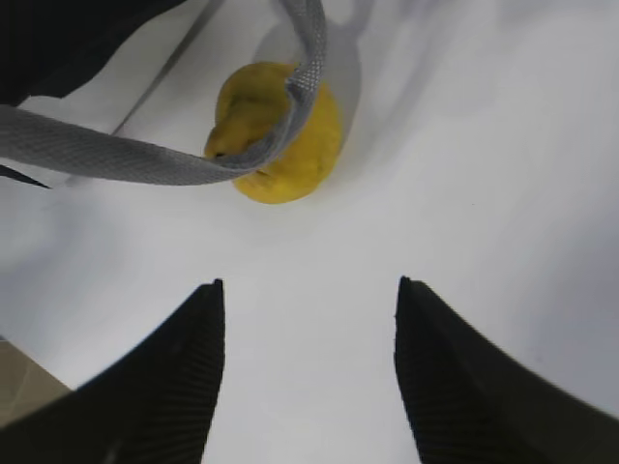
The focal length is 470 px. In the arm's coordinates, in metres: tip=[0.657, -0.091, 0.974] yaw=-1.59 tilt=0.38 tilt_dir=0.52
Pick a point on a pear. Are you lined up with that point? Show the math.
Pear: pixel (291, 163)
Where the gripper would land: (356, 227)
Error right in the picture: about -0.030 m
Error up in the picture: about 0.038 m
Picture right, in the arm's axes = (cos(yaw), sin(yaw)) = (cos(-1.59), sin(-1.59)) = (-0.019, -1.000)
Picture up, in the arm's axes = (-sin(yaw), cos(yaw)) = (1.000, -0.019)
Move = error right * picture right + error up * picture up = -0.030 * (-0.019, -1.000) + 0.038 * (1.000, -0.019) = (0.039, 0.029) m
Goal = tip + move = (0.657, -0.091) + (0.039, 0.029) = (0.696, -0.062) m
Distance to move = sqrt(0.039^2 + 0.029^2) = 0.049 m
Lined up (within 0.02 m)? 0.049 >= 0.02, so no
